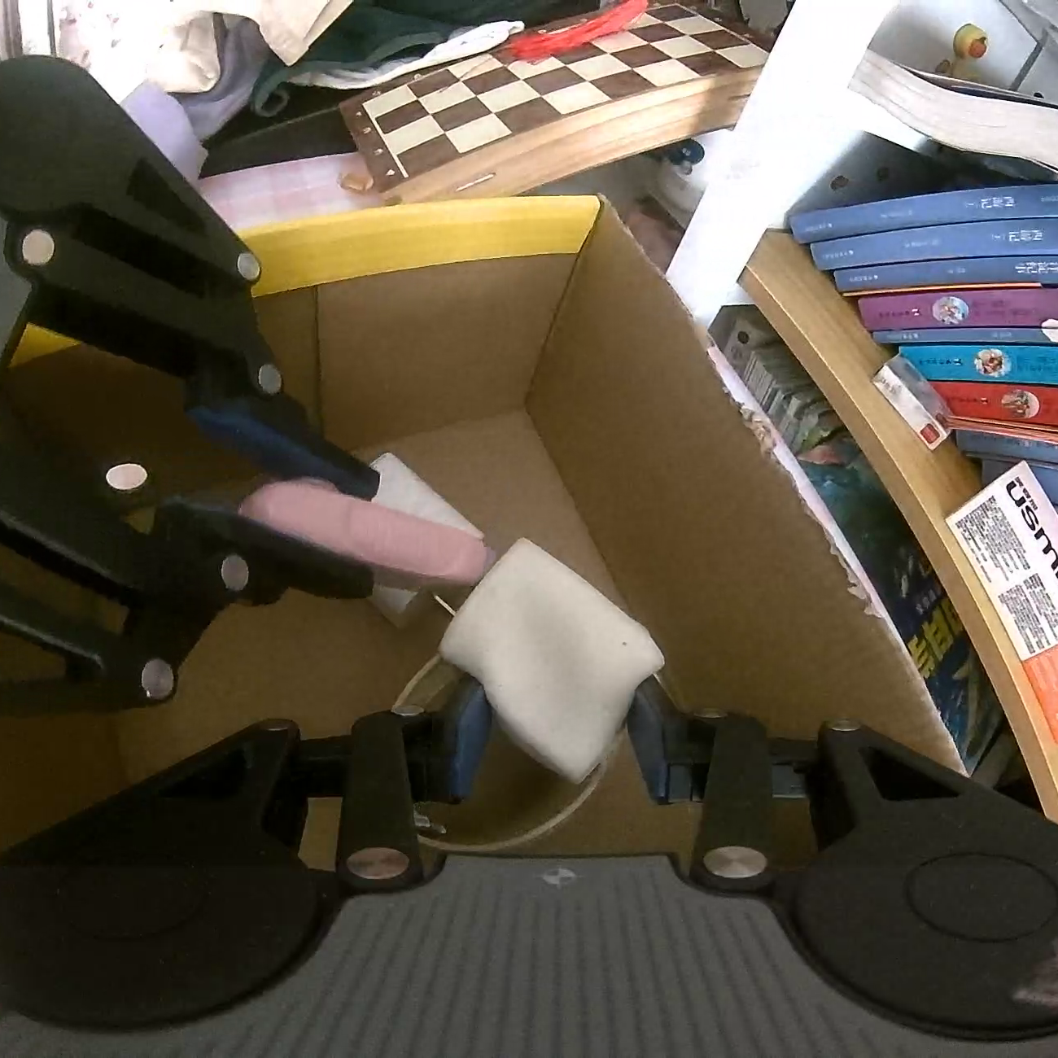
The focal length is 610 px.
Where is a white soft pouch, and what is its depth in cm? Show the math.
Location: (559, 662)
Opposite edges: (499, 722), (602, 595)
Apparent size = √((602 − 499)² + (722 − 595)²) = 164 px
Physical size ≈ 3.9 cm
Distance from the camera = focal length × physical size / apparent size = 610 × 3.9 / 164 = 14.5 cm
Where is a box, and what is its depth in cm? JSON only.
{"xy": [1012, 534], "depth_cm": 23.6}
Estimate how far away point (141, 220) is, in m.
0.088
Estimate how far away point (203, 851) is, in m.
0.052
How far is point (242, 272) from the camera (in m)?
0.113
